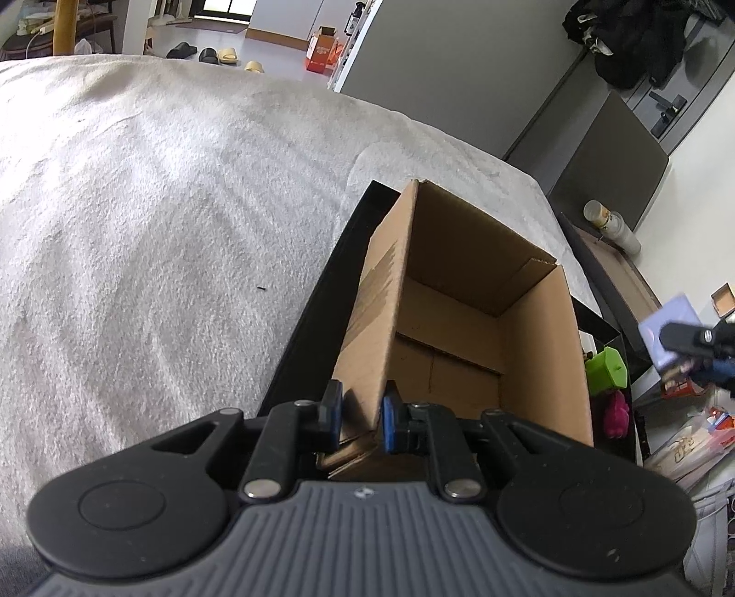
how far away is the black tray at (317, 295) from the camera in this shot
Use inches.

about 9.7 inches

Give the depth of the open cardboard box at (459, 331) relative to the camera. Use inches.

about 11.2 inches

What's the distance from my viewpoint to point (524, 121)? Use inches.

about 55.3 inches

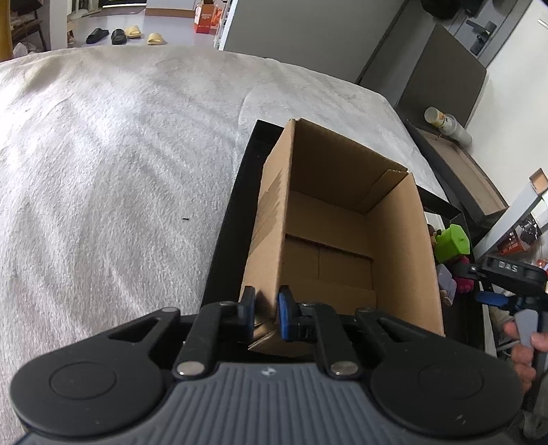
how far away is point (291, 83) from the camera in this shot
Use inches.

about 20.4 inches

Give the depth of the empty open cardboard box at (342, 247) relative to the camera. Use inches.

about 10.8 inches

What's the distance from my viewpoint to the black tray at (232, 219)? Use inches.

about 10.2 inches

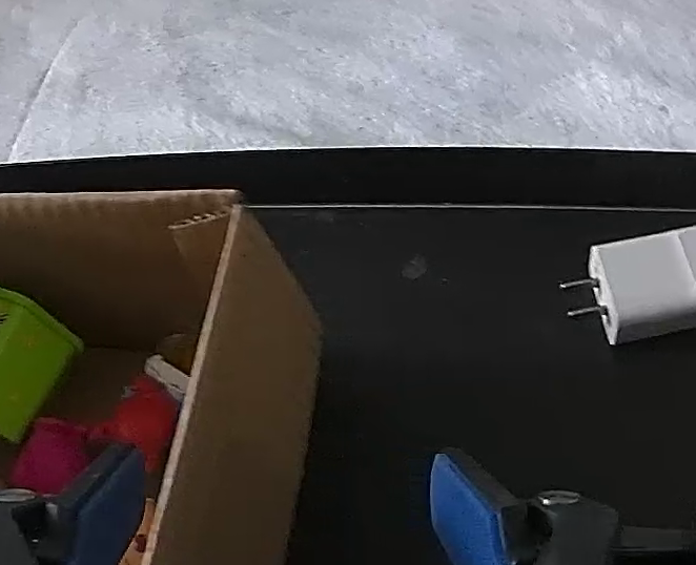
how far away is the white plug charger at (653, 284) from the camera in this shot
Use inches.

about 10.9 inches

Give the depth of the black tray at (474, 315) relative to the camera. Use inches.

about 12.0 inches

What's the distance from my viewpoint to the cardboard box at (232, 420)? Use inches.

about 8.2 inches

